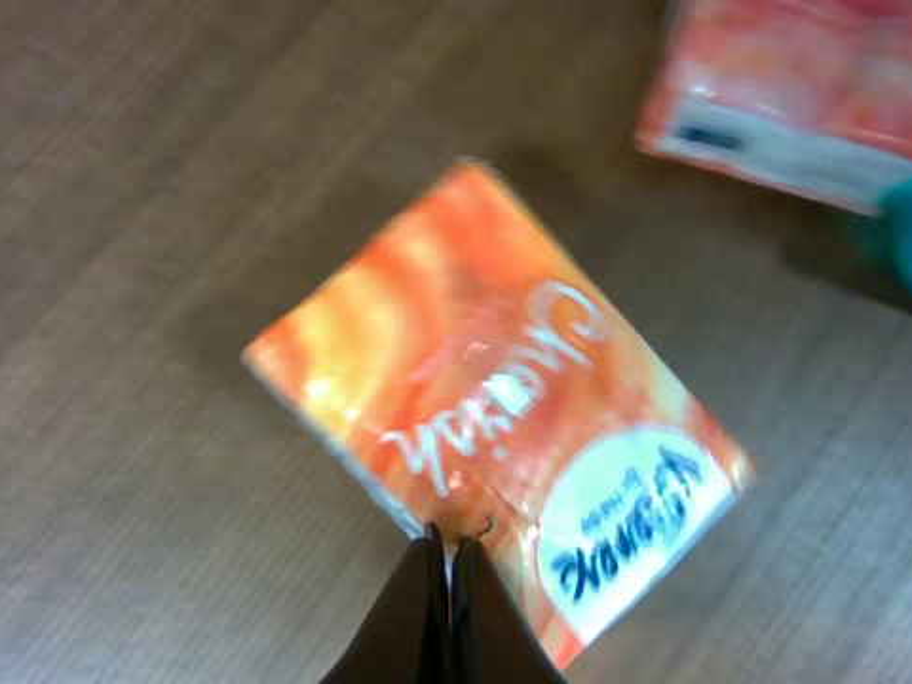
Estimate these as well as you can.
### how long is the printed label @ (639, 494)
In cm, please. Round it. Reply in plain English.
Lengthwise, the printed label @ (639, 494) comes in at around 3 centimeters.

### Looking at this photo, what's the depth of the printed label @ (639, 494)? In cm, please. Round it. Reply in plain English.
The printed label @ (639, 494) lies at roughly 9 centimeters from the camera.

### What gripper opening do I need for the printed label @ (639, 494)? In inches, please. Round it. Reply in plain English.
The printed label @ (639, 494) is approximately 1 inch in width.

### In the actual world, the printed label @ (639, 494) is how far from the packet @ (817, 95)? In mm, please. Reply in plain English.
Measured in 3D, the distance from the printed label @ (639, 494) to the packet @ (817, 95) is 77 millimeters.

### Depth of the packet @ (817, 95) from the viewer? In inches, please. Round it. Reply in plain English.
The camera is separated from the packet @ (817, 95) by 4 inches.

